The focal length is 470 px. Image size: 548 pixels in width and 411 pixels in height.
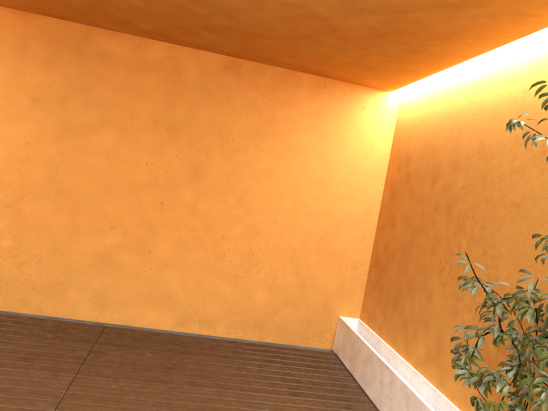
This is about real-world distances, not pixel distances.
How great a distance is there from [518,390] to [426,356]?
151 cm

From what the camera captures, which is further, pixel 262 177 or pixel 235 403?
pixel 262 177

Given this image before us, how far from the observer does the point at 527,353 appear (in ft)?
7.65

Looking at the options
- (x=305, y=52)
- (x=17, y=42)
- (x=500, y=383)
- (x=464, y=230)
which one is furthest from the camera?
(x=17, y=42)

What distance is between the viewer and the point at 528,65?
326 cm

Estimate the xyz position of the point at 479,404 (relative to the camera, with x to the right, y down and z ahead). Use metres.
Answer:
(1.13, 1.10, 2.62)

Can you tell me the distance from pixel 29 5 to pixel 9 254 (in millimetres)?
2431

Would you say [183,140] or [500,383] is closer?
[500,383]

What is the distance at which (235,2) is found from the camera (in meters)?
3.45

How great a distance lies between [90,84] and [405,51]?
3090 mm

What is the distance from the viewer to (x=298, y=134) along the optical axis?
5.20 meters

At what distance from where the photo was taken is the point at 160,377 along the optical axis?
3.94 meters

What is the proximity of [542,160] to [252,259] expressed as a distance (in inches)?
121

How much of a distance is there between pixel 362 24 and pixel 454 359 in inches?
92.4

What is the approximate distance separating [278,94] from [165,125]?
1253mm

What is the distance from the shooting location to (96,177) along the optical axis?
16.1 feet

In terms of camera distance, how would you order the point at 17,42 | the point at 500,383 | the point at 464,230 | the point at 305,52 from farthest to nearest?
the point at 17,42, the point at 305,52, the point at 464,230, the point at 500,383

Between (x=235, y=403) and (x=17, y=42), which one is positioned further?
(x=17, y=42)

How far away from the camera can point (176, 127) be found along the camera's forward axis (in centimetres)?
499

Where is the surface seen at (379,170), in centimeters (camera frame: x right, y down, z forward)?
(120, -39, 537)

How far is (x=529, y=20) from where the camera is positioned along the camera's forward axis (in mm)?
2891

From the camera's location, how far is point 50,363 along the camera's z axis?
3827 millimetres

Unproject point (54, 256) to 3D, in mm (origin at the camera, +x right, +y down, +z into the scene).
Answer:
(-2256, 526, 4885)
